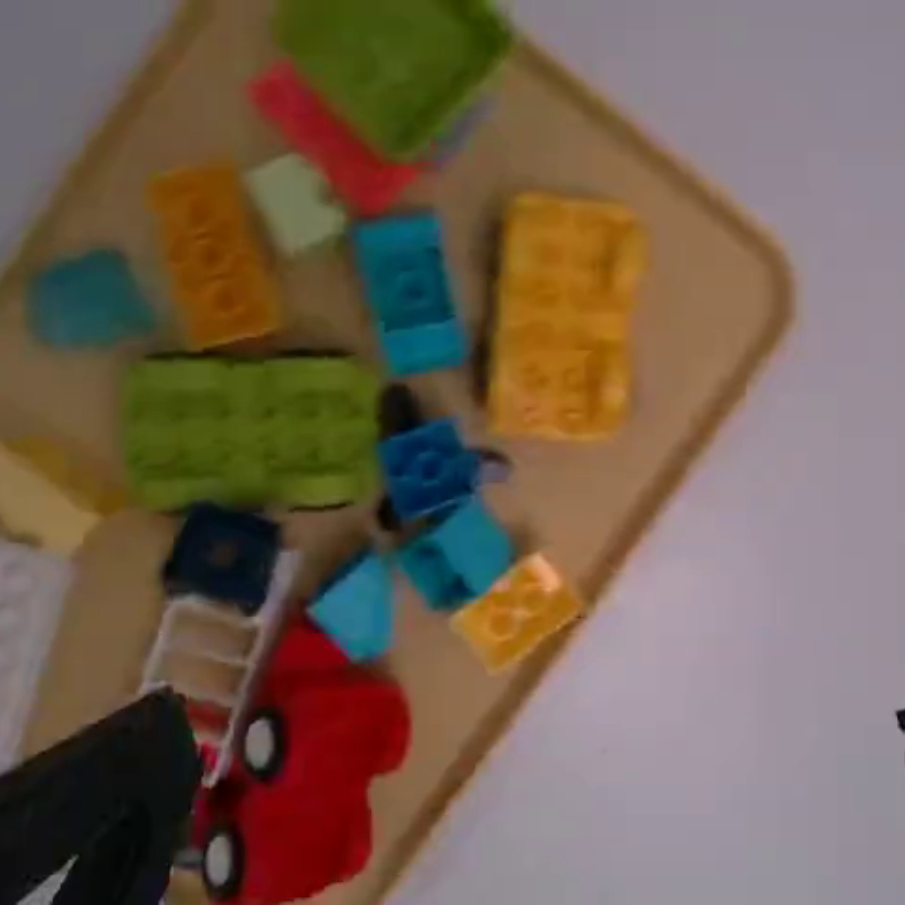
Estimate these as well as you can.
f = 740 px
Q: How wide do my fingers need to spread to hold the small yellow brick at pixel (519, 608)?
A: 33 mm
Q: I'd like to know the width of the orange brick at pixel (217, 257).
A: 37 mm
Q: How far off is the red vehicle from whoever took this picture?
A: 273 mm
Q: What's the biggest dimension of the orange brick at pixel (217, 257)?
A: 65 mm
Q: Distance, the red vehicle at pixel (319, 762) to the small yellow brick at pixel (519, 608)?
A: 95 mm
